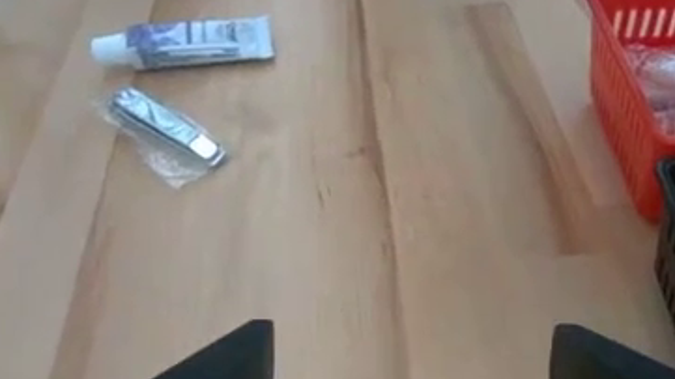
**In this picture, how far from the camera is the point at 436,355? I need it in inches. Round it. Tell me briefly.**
Close to 9 in.

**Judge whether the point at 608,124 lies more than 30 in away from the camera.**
nope

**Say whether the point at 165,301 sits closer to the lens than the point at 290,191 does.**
yep

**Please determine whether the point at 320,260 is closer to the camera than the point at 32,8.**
yep

